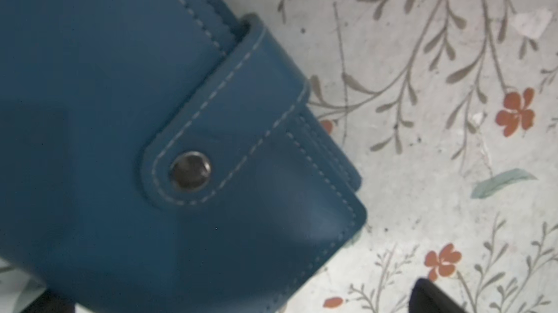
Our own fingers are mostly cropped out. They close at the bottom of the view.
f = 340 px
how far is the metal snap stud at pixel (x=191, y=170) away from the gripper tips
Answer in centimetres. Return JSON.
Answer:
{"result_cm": 4.2}
